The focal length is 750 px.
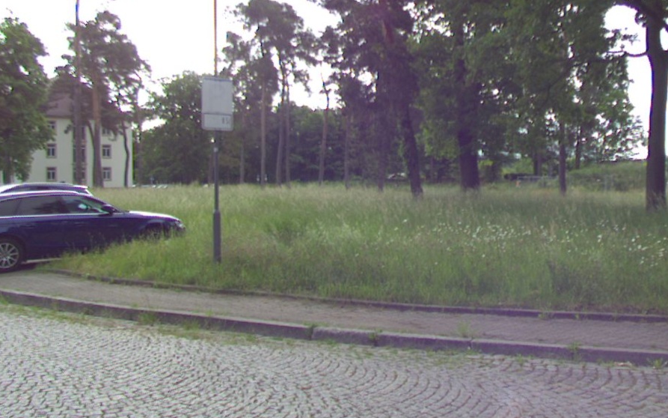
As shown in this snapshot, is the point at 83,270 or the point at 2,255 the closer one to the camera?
the point at 83,270

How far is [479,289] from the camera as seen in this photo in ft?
29.7

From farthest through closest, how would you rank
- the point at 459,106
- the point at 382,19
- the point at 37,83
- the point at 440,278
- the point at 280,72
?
the point at 37,83, the point at 280,72, the point at 459,106, the point at 382,19, the point at 440,278

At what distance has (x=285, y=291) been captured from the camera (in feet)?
32.3

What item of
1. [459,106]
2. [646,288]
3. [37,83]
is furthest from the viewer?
[37,83]

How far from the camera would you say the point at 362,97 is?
1343 inches

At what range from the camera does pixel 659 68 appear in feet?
73.2

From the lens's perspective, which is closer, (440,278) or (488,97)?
(440,278)

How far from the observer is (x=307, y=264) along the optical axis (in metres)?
10.5

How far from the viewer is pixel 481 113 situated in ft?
118

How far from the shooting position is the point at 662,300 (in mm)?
8049

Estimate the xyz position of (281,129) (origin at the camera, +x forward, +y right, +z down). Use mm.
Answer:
(77336, -5229, -8039)

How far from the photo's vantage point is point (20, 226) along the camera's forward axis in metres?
14.3

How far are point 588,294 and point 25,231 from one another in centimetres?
1041

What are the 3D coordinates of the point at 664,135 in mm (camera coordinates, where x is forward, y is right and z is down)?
(22540, 10362, -2225)

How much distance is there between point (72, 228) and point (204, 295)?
547 centimetres

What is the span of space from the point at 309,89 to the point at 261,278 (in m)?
68.9

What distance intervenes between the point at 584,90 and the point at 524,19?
9199 mm

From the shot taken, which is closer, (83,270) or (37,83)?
(83,270)

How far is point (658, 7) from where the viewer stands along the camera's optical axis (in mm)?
22220

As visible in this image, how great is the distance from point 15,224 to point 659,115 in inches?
719

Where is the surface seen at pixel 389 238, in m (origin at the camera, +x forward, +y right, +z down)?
(11.93, 0.90, 0.45)

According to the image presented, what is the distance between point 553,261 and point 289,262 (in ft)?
12.0
